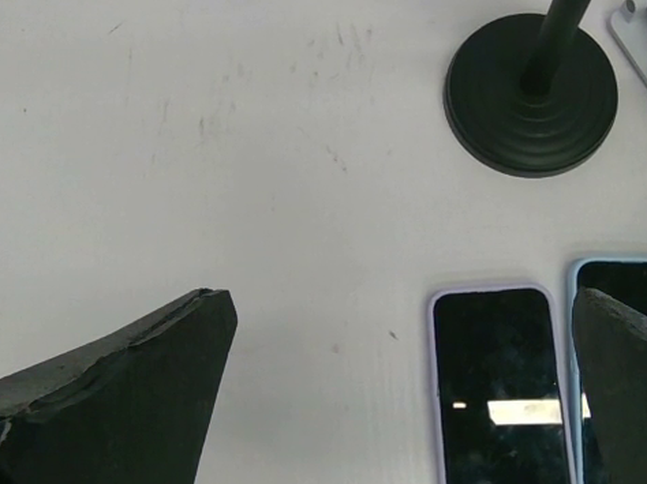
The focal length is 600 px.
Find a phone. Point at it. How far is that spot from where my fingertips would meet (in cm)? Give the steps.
Where the fingertips would meet: pixel (399, 303), depth: about 14.9 cm
Phone: pixel (504, 435), depth: about 33.5 cm
Forward = object depth - fingertip depth = 33.5 - 14.9 = 18.6 cm
Right of the fingertips: about 5.7 cm
Down from the fingertips: about 9.8 cm
Total distance = sqrt(forward^2 + right^2 + down^2) = sqrt(18.6^2 + 5.7^2 + 9.8^2) = 21.8 cm
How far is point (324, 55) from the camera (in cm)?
41.2
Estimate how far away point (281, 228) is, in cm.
38.1
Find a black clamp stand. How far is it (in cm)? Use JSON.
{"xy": [531, 87], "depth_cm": 37.1}
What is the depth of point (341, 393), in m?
0.354
